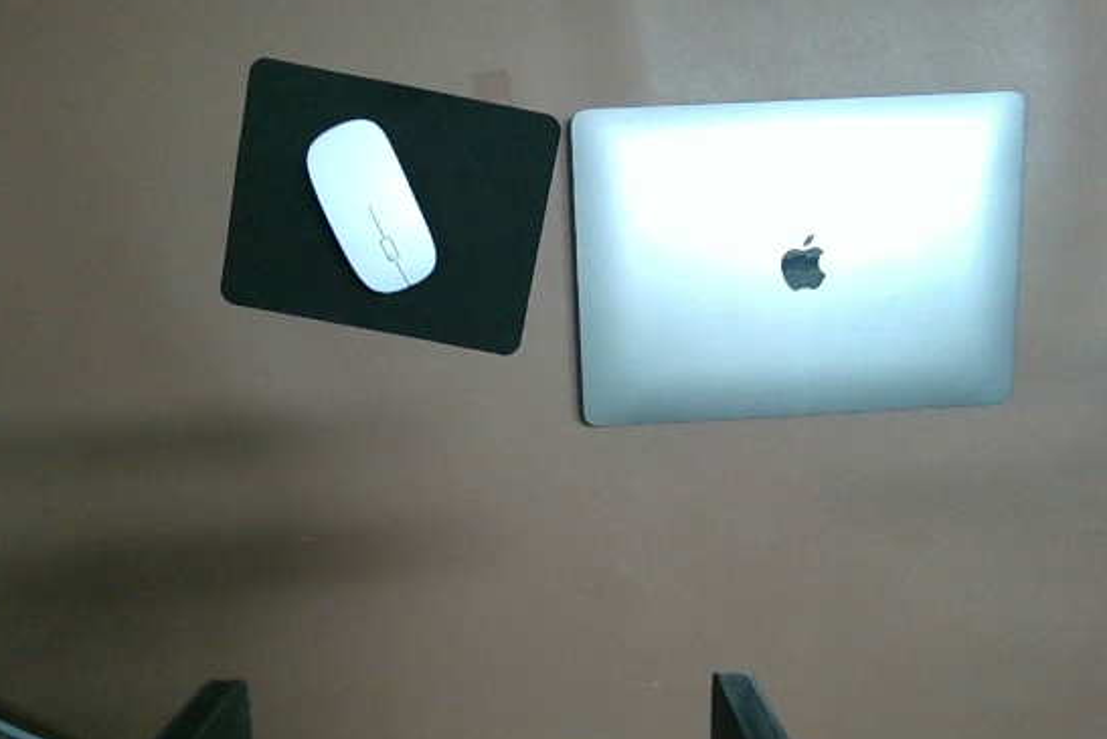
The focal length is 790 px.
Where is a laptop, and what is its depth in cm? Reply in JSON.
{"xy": [792, 258], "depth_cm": 52.8}
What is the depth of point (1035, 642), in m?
0.59
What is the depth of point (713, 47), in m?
0.51
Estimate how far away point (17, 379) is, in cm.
53.8
